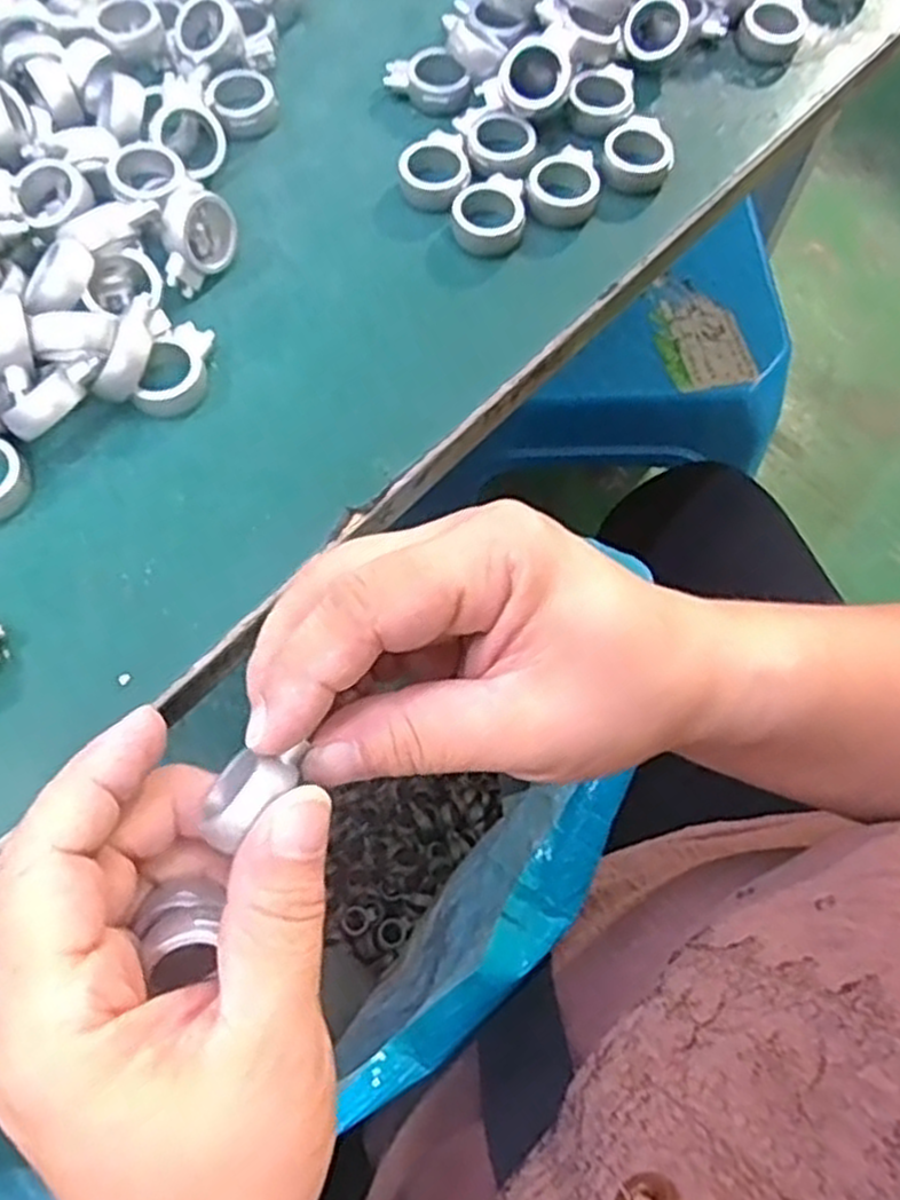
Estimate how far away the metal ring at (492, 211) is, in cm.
30.9
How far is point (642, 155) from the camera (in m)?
0.317
